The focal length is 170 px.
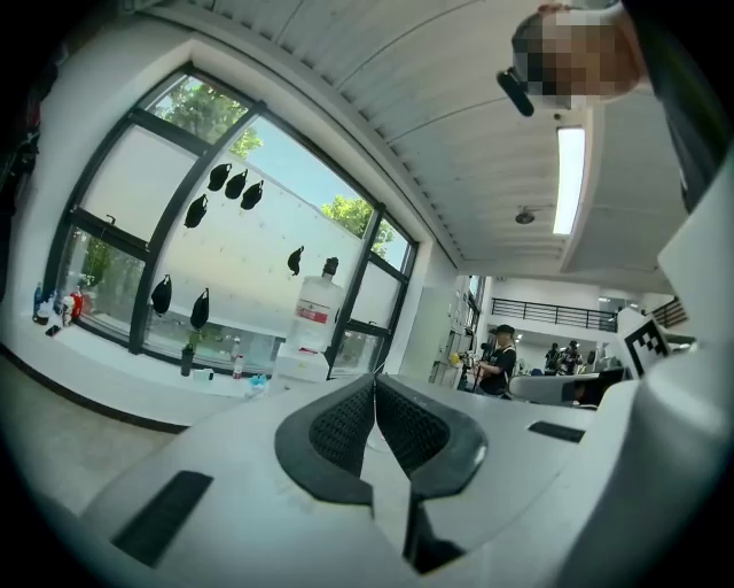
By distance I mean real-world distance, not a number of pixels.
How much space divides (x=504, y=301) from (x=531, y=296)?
1.226 m

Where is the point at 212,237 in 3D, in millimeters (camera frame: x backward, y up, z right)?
(-961, 403, -1133)

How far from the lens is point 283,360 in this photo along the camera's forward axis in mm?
826

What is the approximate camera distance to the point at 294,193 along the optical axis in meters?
1.341

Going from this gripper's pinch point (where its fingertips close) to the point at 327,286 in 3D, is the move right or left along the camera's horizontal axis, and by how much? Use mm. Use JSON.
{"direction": "left", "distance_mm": 255}

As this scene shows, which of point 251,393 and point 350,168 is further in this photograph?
point 350,168

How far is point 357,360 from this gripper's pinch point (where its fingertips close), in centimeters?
219.7

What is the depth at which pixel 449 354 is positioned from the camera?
7.109 feet

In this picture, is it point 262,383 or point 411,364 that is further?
point 411,364

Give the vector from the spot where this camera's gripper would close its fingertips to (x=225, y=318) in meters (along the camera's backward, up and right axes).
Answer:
(-0.978, -0.142, -1.111)

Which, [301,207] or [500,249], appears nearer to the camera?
[301,207]

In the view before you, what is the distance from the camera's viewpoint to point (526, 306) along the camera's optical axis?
583.5 centimetres

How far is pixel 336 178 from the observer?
5.313 feet

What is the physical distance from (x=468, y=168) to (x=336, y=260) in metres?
1.628

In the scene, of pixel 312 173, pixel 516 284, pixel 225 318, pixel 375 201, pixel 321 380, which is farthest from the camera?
pixel 516 284

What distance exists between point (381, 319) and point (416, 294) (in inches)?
24.21

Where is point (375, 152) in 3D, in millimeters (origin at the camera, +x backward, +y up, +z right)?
(-1405, 1366, 53)

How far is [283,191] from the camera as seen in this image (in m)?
1.277

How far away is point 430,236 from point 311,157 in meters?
1.858

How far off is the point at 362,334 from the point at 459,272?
95.05 inches

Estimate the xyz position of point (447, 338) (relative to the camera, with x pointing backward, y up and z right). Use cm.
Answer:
(-211.0, -59.0, 101.4)

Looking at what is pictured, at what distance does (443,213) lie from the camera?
7.236 ft

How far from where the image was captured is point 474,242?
257.8cm

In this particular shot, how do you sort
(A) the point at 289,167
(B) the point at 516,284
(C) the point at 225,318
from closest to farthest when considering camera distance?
(C) the point at 225,318, (A) the point at 289,167, (B) the point at 516,284

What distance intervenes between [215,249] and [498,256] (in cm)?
379.9

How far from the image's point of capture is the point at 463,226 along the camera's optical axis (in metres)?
2.315

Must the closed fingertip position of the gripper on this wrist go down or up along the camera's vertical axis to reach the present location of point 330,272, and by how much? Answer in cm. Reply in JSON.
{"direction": "up", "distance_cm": 18.2}
